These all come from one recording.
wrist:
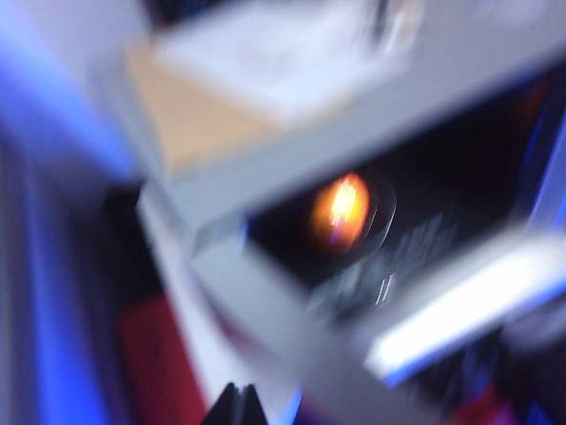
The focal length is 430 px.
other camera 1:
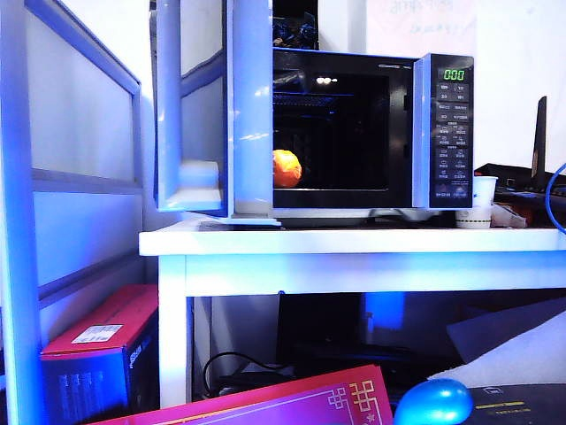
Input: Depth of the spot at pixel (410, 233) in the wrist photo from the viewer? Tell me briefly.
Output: 505 millimetres.
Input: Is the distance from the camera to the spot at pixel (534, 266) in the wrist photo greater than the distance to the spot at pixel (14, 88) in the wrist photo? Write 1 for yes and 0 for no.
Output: 0
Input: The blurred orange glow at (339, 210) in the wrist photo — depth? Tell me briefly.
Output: I'd estimate 478 millimetres.
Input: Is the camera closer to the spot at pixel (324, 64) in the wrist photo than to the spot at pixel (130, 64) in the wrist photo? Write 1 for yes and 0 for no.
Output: 1
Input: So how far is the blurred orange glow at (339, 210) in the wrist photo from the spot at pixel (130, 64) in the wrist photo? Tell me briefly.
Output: approx 255 millimetres
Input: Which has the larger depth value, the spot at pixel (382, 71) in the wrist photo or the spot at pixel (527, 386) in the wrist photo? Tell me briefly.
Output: The spot at pixel (527, 386) in the wrist photo sits farther back.
